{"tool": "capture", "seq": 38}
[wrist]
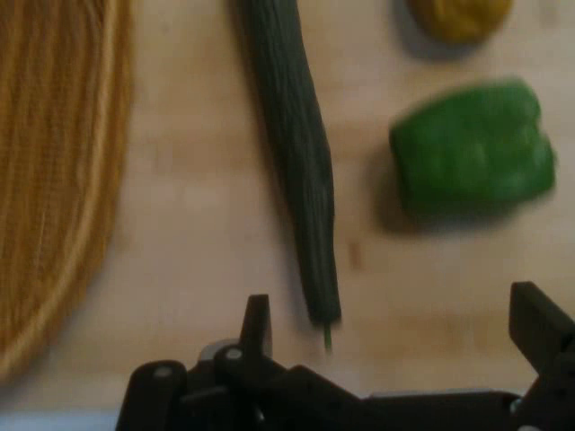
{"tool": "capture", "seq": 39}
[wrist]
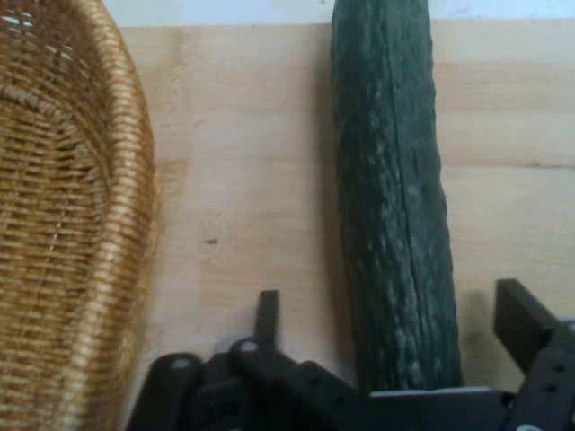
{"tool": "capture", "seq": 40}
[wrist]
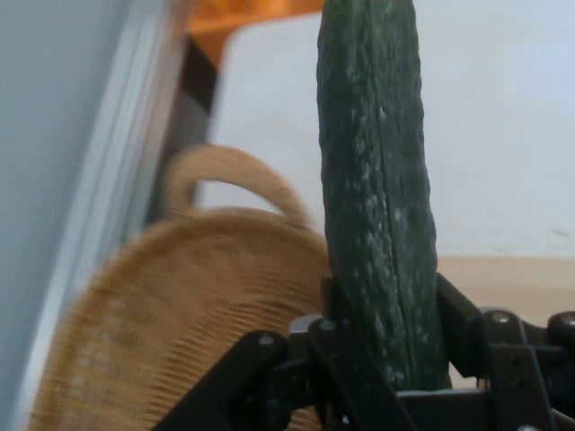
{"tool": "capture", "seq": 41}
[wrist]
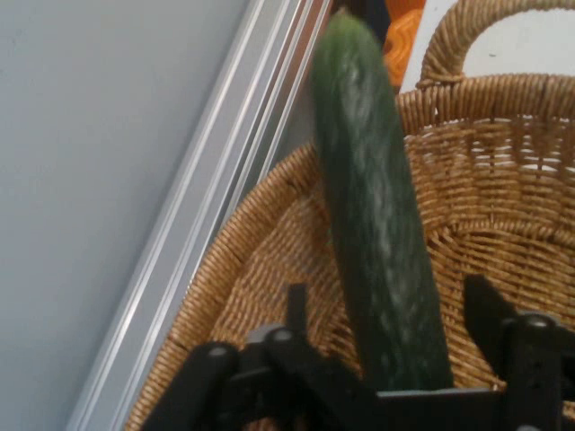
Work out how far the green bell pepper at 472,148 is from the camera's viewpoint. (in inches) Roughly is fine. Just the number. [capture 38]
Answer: 11
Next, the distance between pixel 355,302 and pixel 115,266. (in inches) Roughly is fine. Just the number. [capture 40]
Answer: 12
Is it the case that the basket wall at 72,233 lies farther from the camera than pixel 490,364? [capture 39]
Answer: yes
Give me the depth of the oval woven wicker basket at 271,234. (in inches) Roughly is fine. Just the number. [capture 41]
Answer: 12
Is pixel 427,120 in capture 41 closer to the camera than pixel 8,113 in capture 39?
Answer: no
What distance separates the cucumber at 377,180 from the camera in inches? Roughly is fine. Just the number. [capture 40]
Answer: 6
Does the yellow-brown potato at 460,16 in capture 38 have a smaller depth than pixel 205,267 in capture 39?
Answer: no
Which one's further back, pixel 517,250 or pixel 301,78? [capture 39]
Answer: pixel 301,78
